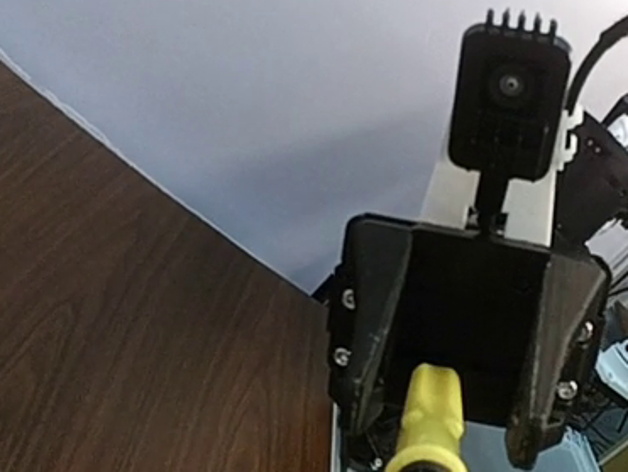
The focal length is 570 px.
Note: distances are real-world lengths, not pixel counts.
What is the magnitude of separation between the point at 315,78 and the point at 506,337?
52.8cm

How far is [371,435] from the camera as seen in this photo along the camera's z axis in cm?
56.0

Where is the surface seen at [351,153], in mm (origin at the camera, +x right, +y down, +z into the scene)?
(46, -103, 701)

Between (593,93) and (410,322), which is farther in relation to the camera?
(593,93)

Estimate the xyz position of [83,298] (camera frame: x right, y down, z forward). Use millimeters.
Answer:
(-203, 55, 475)

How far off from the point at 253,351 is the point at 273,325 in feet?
0.20

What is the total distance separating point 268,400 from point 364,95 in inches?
14.44

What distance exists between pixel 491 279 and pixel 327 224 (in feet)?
1.83

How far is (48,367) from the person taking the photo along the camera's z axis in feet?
1.30

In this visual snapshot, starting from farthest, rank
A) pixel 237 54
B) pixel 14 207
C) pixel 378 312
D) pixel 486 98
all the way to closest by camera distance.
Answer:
1. pixel 237 54
2. pixel 14 207
3. pixel 486 98
4. pixel 378 312

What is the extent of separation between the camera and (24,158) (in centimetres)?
54.4

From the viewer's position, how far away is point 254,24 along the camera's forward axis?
0.64 m

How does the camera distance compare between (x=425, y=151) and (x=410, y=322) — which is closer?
(x=410, y=322)

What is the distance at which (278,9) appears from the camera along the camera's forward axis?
2.075 ft

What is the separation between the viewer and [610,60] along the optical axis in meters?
0.62

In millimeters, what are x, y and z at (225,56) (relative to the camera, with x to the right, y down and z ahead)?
(-110, -213, 661)

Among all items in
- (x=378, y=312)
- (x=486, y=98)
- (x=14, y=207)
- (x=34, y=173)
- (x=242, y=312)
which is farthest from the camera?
(x=242, y=312)

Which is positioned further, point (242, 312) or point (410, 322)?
point (242, 312)

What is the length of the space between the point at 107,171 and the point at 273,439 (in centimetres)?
34.9

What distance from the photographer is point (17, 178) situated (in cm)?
51.8

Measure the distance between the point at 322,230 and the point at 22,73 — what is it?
46.1 centimetres

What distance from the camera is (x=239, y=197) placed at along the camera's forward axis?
0.74 m

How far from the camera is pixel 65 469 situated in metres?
0.35
